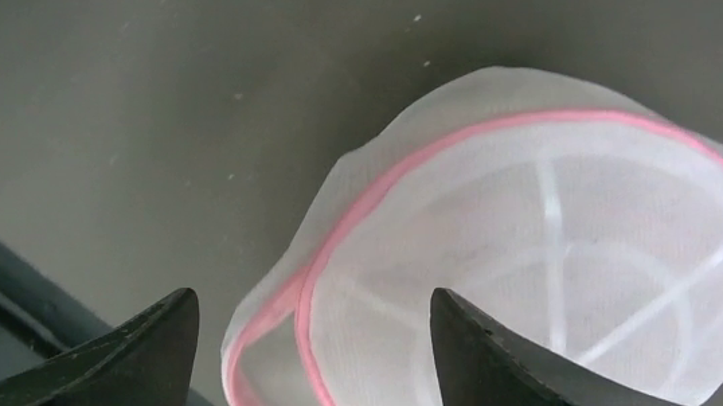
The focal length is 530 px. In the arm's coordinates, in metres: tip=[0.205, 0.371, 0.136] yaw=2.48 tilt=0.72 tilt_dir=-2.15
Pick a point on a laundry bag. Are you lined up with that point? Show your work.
Laundry bag: at (527, 305)
Where the gripper would land if lowered straight down: (316, 285)
Gap right in the image ≈ 0.064 m
Gap up in the image ≈ -0.004 m
Image right, in the arm's axes = (cos(yaw), sin(yaw)) = (cos(2.48), sin(2.48)) = (-0.789, 0.614)
Image up, in the arm's axes = (-sin(yaw), cos(yaw)) = (-0.614, -0.789)
Move = gap right × image right + gap up × image up = 0.064 × (-0.789, 0.614) + (-0.004) × (-0.614, -0.789) = (-0.048, 0.042) m
New position = tip + move = (0.205, 0.371) + (-0.048, 0.042) = (0.157, 0.413) m
Length of the move = √((-0.048)² + 0.042²) = 0.064 m
Lined up (within 0.02 m)? 0.064 ≥ 0.02, so no
